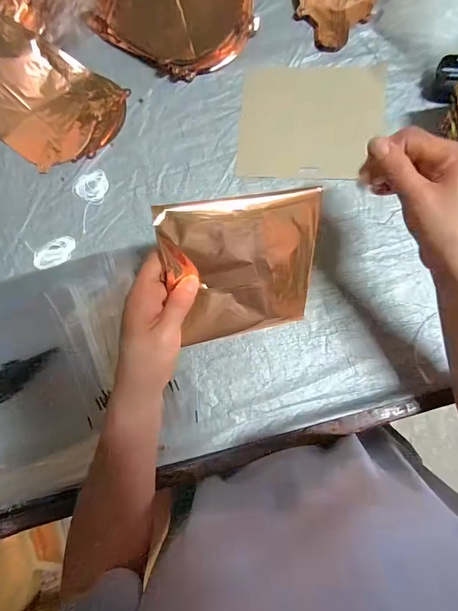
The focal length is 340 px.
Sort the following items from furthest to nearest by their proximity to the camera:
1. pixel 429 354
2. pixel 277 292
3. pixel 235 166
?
pixel 235 166 > pixel 429 354 > pixel 277 292

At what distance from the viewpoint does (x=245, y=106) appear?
0.467 meters

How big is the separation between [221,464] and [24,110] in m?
0.551

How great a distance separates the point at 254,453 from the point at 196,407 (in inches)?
3.45

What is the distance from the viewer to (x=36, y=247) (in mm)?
463

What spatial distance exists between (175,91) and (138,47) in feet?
0.254

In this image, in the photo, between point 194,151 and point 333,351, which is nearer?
point 333,351

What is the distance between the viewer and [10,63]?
466 millimetres

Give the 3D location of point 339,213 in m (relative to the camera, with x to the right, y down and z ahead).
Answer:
(0.142, -0.117, 0.431)

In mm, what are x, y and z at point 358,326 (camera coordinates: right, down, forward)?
(161, 26, 418)

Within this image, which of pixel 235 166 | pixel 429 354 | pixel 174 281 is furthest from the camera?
pixel 235 166

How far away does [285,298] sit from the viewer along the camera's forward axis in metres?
0.341

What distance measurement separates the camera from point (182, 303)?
0.963 feet

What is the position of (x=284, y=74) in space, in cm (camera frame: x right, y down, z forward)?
(7.7, -32.3, 47.2)

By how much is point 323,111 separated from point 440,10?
6.92 inches

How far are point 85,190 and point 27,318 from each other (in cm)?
19.3

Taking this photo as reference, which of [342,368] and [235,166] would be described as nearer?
[342,368]

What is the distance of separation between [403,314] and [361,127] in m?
0.260

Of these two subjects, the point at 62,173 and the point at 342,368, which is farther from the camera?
the point at 62,173

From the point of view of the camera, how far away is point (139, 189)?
468mm

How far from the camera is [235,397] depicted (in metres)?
0.416

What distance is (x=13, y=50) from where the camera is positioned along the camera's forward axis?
463 millimetres

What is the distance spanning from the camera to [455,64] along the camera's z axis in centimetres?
44.2
